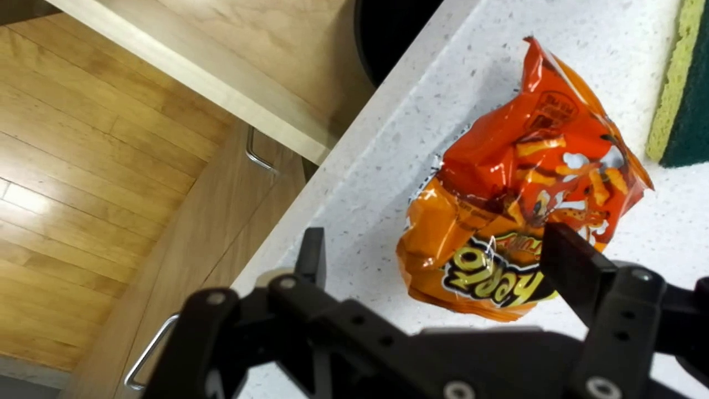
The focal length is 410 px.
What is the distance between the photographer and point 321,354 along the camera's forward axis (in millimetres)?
96

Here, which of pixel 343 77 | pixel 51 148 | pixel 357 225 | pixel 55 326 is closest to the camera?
pixel 357 225

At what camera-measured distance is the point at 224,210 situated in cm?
54.2

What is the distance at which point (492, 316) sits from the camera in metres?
0.198

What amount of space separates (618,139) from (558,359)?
11.9cm

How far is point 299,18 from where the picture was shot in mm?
287

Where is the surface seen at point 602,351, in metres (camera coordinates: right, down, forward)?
(0.048, 0.030, 0.079)

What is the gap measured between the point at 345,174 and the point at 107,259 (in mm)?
1189

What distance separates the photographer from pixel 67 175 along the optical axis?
1013mm

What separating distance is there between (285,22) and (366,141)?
0.152 metres

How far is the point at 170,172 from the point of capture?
1034 mm

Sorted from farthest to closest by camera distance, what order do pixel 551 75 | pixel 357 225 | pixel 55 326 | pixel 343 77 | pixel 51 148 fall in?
1. pixel 55 326
2. pixel 51 148
3. pixel 343 77
4. pixel 357 225
5. pixel 551 75

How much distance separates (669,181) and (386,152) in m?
0.164

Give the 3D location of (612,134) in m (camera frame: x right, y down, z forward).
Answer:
(0.104, -0.027, 0.166)

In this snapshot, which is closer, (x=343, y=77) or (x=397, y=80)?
(x=397, y=80)

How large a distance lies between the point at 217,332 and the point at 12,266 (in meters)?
1.375

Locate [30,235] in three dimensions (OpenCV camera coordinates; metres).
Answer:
(-0.866, 0.096, 1.078)

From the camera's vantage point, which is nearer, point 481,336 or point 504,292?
point 481,336

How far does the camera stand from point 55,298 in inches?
46.45

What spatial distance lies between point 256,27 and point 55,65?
2.853ft

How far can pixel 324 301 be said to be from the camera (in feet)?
0.337

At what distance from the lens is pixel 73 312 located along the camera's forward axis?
3.970 feet
